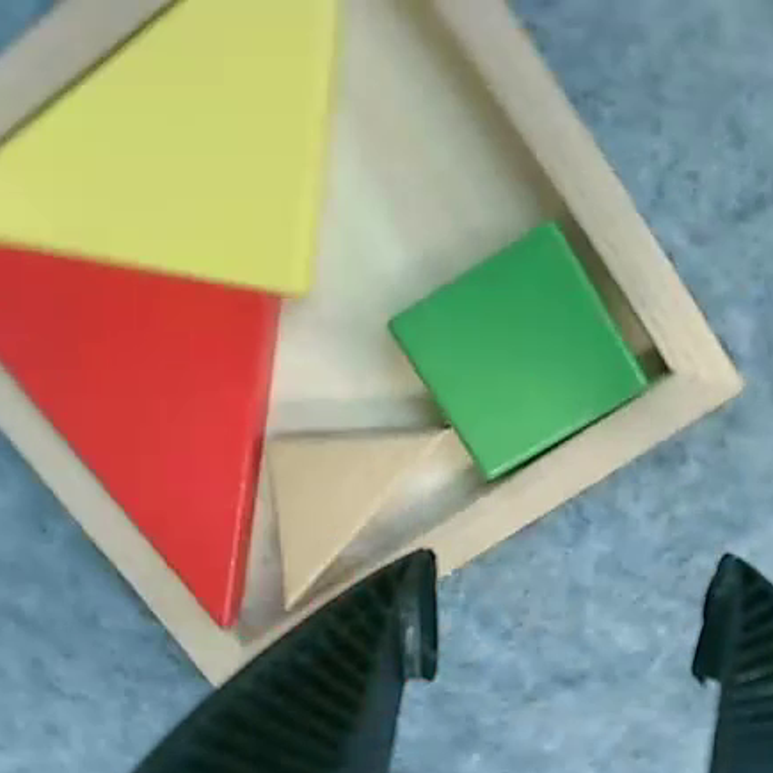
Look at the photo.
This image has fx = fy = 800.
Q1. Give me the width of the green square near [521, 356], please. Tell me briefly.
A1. I'd estimate 1.4 in.

